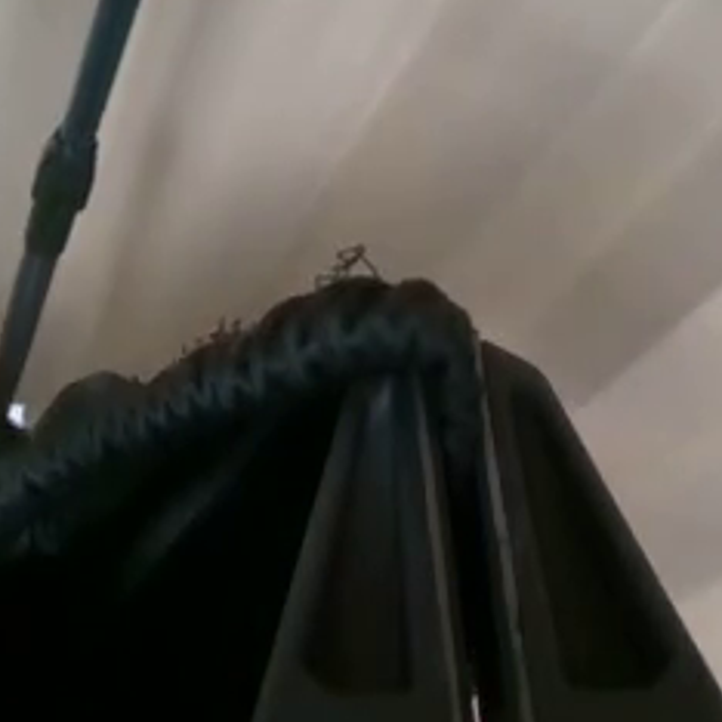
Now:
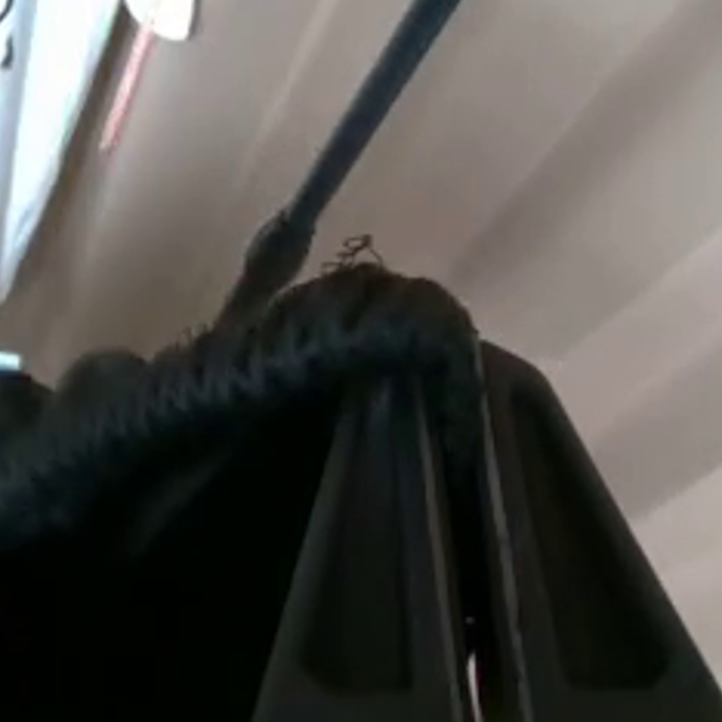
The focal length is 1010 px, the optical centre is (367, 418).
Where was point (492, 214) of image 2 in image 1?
[341, 149]
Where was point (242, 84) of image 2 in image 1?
[83, 22]
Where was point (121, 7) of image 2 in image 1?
out of view
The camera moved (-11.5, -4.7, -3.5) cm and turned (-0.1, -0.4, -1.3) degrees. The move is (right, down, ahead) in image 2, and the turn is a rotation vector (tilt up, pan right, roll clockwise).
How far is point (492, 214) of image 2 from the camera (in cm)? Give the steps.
In image 1: (341, 149)
Lens distortion: small
With the camera's turn undone = (341, 149) rotated by (0.1, 0.4, 1.3) degrees = (354, 147)
Disparity in x = 354 - 492 = -138 px
Pixels from centre = 354 - 367 = -13 px
Depth = (focal length * move right - pixels from centre * move ahead) / disparity = (1010 * (-11.5) - (-13) * (-3.5)) / (-138) = (-11615 - 45.5) / (-138) = -11660.5 / (-138) = 84.5 cm
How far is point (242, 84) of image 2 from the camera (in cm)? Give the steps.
In image 1: (83, 22)
Lens distortion: small
With the camera's turn undone = (83, 22) rotated by (0.1, 0.4, 1.3) degrees = (99, 14)
Disparity in x = 99 - 242 = -143 px
Pixels from centre = 99 - 367 = -268 px
Depth = (focal length * move right - pixels from centre * move ahead) / disparity = (1010 * (-11.5) - (-268) * (-3.5)) / (-143) = (-11615 - 938) / (-143) = -12553 / (-143) = 87.8 cm
